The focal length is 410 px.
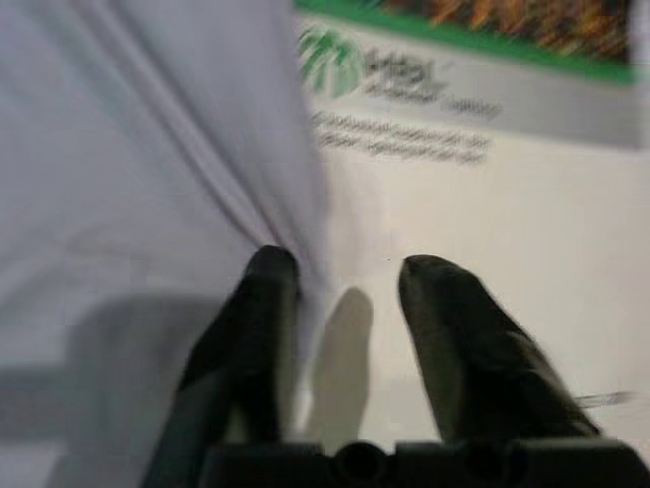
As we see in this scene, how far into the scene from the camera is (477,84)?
15.4 centimetres

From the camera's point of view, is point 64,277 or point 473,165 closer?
point 64,277

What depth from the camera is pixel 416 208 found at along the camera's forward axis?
0.138 meters

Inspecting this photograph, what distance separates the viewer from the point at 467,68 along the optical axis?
0.504 feet

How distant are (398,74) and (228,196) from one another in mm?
77

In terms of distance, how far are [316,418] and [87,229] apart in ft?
0.272

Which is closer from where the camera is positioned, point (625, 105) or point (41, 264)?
point (41, 264)

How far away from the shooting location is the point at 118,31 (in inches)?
4.24

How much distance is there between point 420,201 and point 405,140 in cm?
2.2

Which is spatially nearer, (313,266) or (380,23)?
(313,266)

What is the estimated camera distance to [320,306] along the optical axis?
120mm

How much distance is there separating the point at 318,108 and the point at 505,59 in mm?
84

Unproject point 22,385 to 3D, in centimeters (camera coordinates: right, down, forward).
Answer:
(-7.3, 3.5, 9.8)

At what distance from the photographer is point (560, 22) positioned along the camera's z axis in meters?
0.170

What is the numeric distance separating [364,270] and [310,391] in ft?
0.129

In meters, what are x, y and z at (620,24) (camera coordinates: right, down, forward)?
(0.130, -0.095, 0.181)

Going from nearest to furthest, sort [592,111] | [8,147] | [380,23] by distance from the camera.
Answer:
[8,147] → [380,23] → [592,111]

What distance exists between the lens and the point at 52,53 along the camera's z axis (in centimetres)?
10.4

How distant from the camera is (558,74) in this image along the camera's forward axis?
16.8 centimetres

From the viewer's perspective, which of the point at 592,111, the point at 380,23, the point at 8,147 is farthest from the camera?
the point at 592,111

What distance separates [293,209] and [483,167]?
3.04 inches

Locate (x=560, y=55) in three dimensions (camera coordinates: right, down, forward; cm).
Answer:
(9.7, -7.6, 16.9)

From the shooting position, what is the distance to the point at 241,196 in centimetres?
11.2
